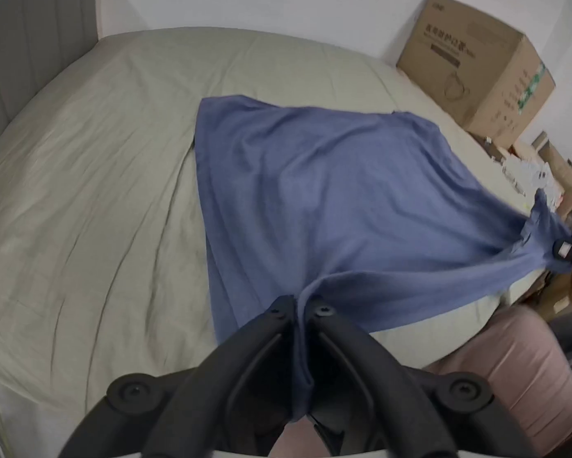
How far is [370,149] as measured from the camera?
38.7 cm

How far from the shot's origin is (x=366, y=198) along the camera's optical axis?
0.317 m

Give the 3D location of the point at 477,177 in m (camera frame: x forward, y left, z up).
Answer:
(0.499, -0.540, 0.131)

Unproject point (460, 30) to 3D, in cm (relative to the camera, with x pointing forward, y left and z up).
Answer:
(54.1, -74.5, 82.3)

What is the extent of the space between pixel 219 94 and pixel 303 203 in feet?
1.021

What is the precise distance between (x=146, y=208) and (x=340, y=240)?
235 millimetres

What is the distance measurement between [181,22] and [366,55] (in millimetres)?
900

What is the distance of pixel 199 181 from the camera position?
28.2 cm

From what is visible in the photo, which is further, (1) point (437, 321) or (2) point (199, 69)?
(2) point (199, 69)

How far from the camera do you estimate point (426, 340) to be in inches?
9.67

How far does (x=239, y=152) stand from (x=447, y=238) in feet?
1.145

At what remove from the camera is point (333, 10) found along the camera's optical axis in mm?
711

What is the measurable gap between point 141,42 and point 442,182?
1.014 metres

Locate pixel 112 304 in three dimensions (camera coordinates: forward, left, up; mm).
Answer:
(190, 175, -82)

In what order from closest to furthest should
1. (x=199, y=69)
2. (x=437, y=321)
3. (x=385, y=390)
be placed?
(x=385, y=390), (x=437, y=321), (x=199, y=69)

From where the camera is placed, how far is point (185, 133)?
12.94 inches

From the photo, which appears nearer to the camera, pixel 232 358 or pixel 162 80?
pixel 232 358

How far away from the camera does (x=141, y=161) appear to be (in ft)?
0.932

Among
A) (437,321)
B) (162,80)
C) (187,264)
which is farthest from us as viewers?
(162,80)

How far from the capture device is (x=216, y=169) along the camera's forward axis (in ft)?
0.951

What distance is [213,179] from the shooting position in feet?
0.924

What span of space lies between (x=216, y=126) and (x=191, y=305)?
0.265m

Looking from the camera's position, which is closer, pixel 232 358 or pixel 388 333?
pixel 232 358
